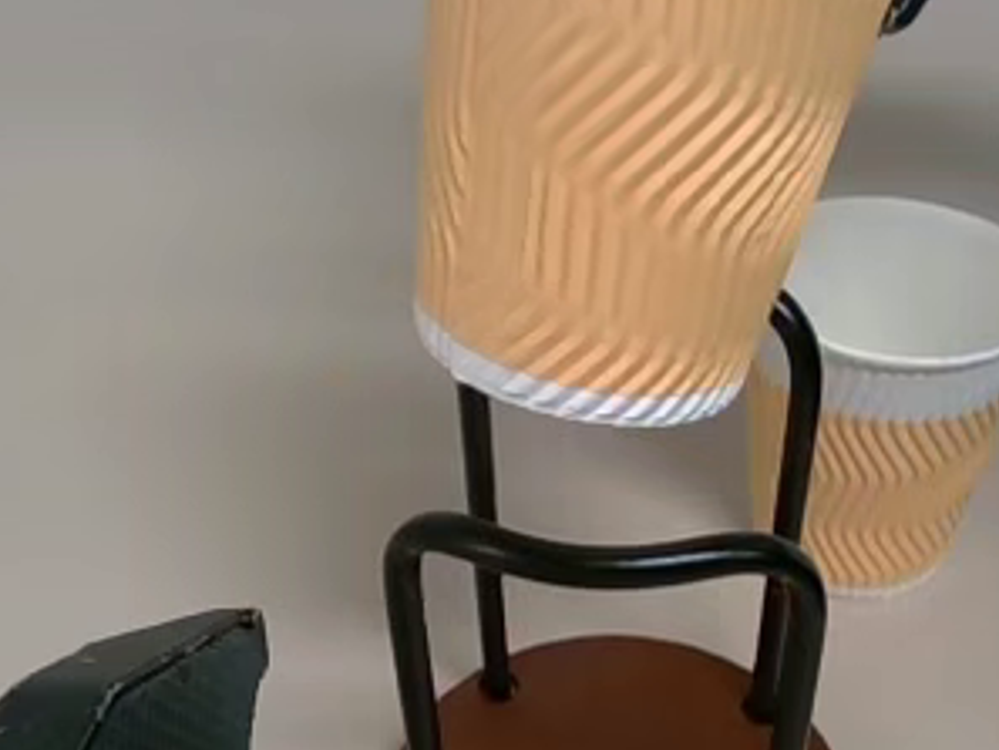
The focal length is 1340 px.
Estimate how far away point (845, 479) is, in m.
0.320
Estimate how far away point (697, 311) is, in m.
0.209
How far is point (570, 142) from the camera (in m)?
0.191
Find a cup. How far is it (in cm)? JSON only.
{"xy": [930, 304], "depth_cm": 33.9}
